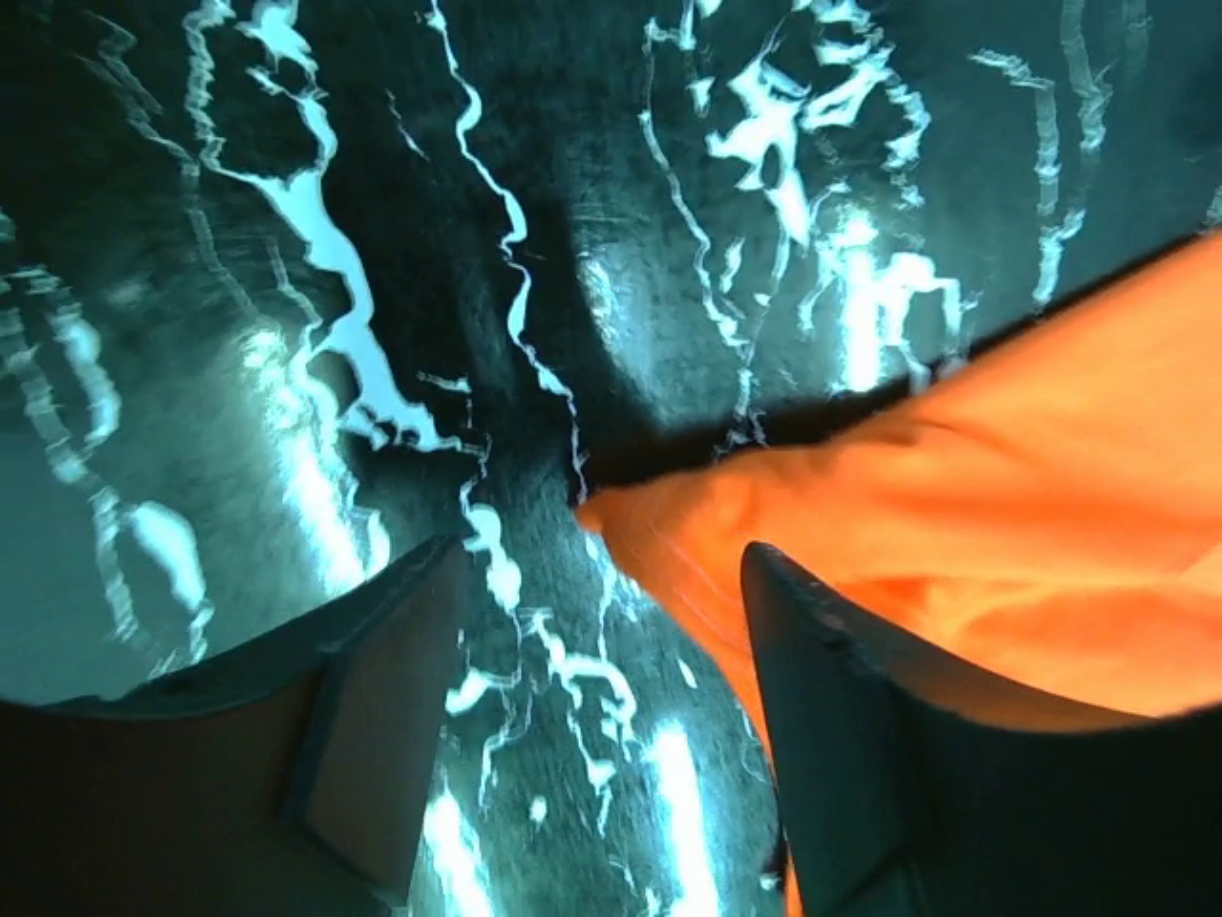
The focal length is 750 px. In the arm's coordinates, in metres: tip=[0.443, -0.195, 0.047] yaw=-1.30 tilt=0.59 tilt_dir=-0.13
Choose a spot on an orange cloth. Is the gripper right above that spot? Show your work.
Orange cloth: pixel (1024, 514)
Going straight down, the gripper lands at: (568, 497)
Offset right in the picture ~ 0.122 m
Offset up in the picture ~ -0.009 m
Picture right, in the arm's axes = (cos(yaw), sin(yaw)) = (cos(-1.30), sin(-1.30)) = (0.267, -0.964)
Picture up, in the arm's axes = (-sin(yaw), cos(yaw)) = (0.964, 0.267)
Move = offset right * picture right + offset up * picture up = 0.122 * (0.267, -0.964) + (-0.009) * (0.964, 0.267) = (0.024, -0.120) m
Target = tip + move = (0.443, -0.195) + (0.024, -0.120) = (0.467, -0.315) m
Length of the move = sqrt(0.024**2 + (-0.120)**2) = 0.122 m
Lined up (within 0.02 m)? 0.122 >= 0.02, so no
